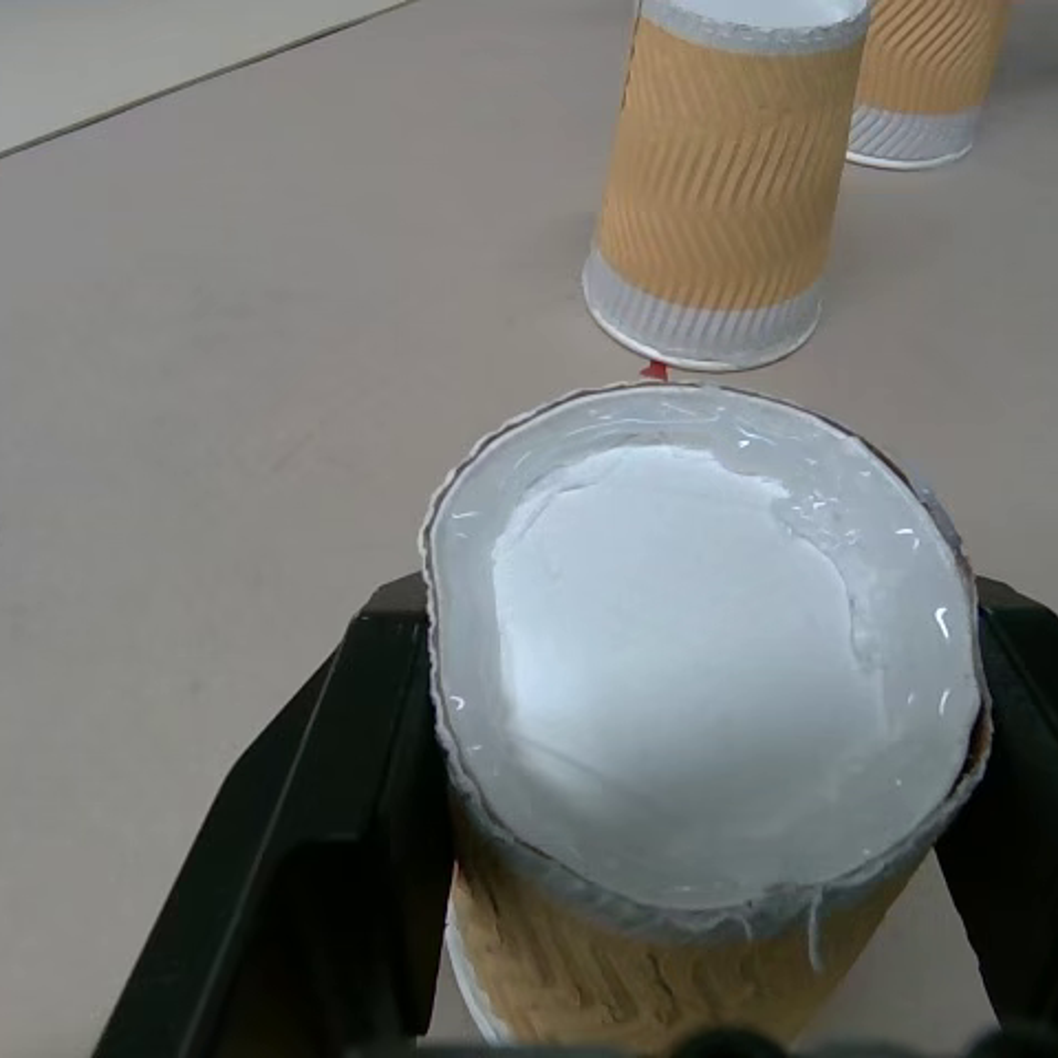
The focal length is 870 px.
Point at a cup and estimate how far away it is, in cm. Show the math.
Pixel: (704, 660)
Edges: (437, 730), (987, 696)
Size in the image = sqrt((987 - 437)^2 + (730 - 696)^2) = 551 px
Physical size: about 4.4 cm
Depth = focal length * physical size / size in the image = 870 * 4.4 / 551 = 6.9 cm
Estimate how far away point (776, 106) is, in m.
0.19
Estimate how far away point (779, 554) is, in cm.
7.9
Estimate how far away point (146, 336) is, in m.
0.23
